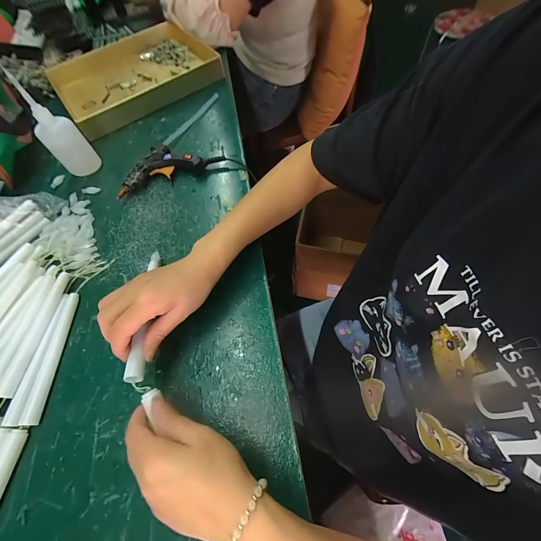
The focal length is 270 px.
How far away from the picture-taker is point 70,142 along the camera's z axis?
0.424 m

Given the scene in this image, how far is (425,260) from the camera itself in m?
0.247

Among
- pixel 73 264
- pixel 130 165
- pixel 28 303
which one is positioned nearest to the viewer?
pixel 28 303

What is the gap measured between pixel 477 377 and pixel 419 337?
0.225 ft

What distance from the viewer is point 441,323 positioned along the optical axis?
9.49 inches

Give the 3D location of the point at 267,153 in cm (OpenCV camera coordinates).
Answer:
(-1.0, -47.6, 109.5)

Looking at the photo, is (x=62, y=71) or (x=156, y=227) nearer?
(x=156, y=227)

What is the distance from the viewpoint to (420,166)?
0.786 ft

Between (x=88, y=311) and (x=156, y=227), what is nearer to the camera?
(x=88, y=311)

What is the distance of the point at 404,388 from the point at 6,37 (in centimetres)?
122.5

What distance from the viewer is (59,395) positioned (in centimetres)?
30.1

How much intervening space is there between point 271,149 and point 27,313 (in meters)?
0.982

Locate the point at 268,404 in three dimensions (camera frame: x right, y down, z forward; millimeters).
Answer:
(-2, 139, 281)

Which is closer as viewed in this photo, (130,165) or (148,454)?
(148,454)

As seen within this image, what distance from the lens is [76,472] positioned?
10.44 inches

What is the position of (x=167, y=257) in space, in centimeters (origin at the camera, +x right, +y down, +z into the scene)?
(-14.5, -1.9, 38.0)

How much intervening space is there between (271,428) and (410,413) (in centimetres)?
15.0

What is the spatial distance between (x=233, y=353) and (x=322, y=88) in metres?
0.879

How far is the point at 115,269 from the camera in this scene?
376mm

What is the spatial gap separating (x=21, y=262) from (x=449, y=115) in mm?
498

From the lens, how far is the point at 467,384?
21.1cm

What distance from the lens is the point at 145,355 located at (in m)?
0.262

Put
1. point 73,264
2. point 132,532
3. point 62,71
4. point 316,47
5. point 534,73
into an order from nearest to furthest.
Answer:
point 534,73 < point 132,532 < point 73,264 < point 62,71 < point 316,47
